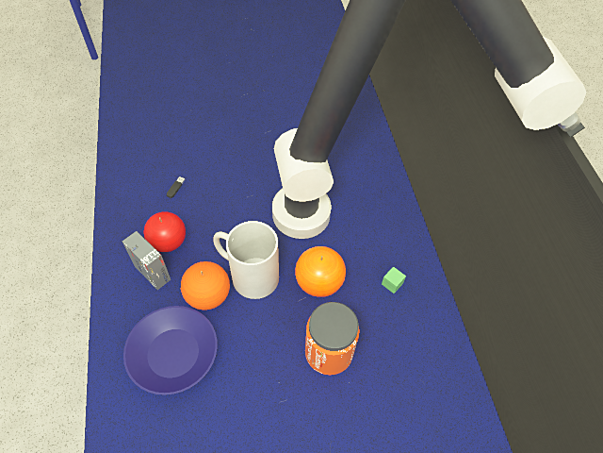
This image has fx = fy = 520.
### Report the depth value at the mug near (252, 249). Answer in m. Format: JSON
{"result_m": 0.893}

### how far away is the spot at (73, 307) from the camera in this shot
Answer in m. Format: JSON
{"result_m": 1.513}

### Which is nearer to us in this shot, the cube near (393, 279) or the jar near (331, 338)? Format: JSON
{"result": "jar"}

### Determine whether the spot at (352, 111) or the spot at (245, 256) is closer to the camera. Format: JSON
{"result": "spot at (245, 256)"}

